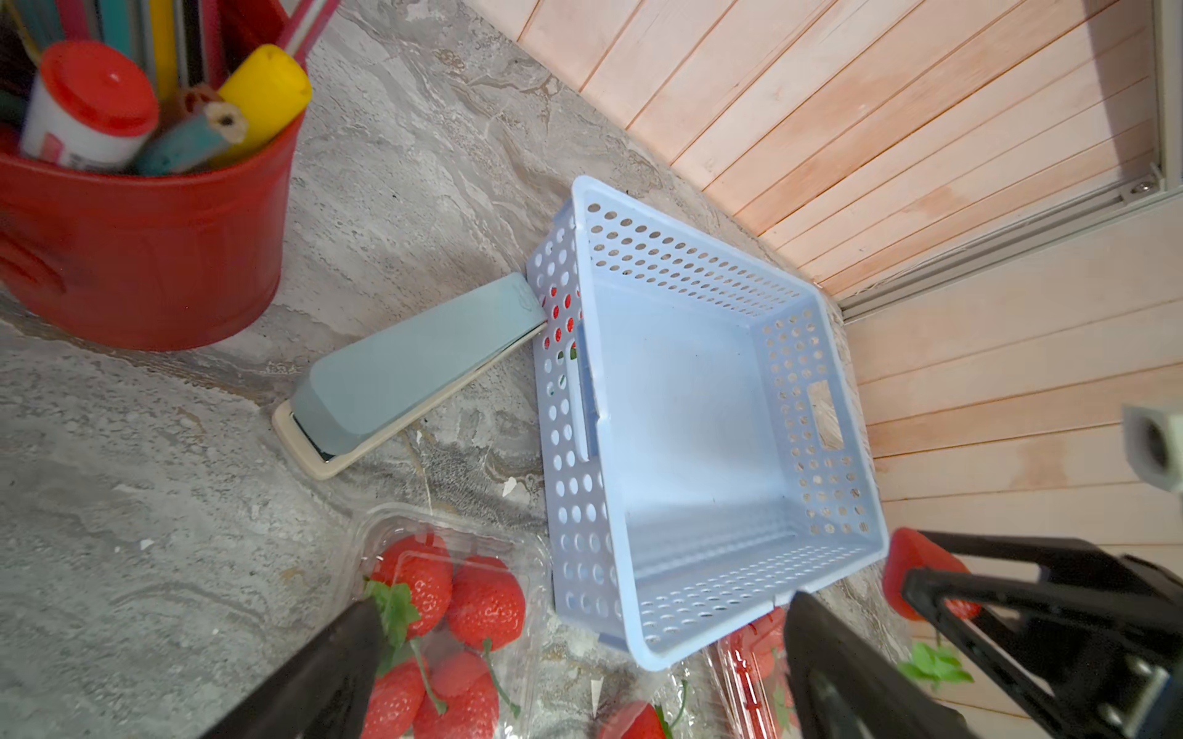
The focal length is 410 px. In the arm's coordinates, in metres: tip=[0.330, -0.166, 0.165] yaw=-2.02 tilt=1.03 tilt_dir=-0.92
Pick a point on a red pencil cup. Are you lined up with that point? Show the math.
Red pencil cup: pixel (142, 260)
Spot straight below the gripper: (423, 591)
Gap right in the image ≈ -0.108 m
Gap up in the image ≈ 0.089 m
Image right, in the arm's axes = (cos(yaw), sin(yaw)) = (cos(-2.02), sin(-2.02)) = (-0.434, -0.901)
Image up, in the arm's axes = (-sin(yaw), cos(yaw)) = (0.901, -0.434)
Move = gap right × image right + gap up × image up = -0.108 × (-0.434, -0.901) + 0.089 × (0.901, -0.434) = (0.127, 0.059) m
Target = tip + move = (0.330, -0.166) + (0.127, 0.059) = (0.457, -0.107) m
Distance to move = √(0.127² + 0.059²) = 0.140 m
Lined up (within 0.02 m)? 0.140 ≥ 0.02, so no
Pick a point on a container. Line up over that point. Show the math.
Container: pixel (712, 499)
Spot straight below the gripper: (423, 591)
Gap right in the image ≈ 0.258 m
Gap up in the image ≈ 0.060 m
Image right, in the arm's axes = (cos(yaw), sin(yaw)) = (cos(-2.02), sin(-2.02)) = (-0.434, -0.901)
Image up, in the arm's axes = (-sin(yaw), cos(yaw)) = (0.901, -0.434)
Move = gap right × image right + gap up × image up = 0.258 × (-0.434, -0.901) + 0.060 × (0.901, -0.434) = (-0.058, -0.258) m
Target = tip + move = (0.330, -0.166) + (-0.058, -0.258) = (0.272, -0.424) m
Distance to move = √((-0.058)² + (-0.258)²) = 0.264 m
Lined up to begin with (within 0.02 m)? 0.264 ≥ 0.02, so no
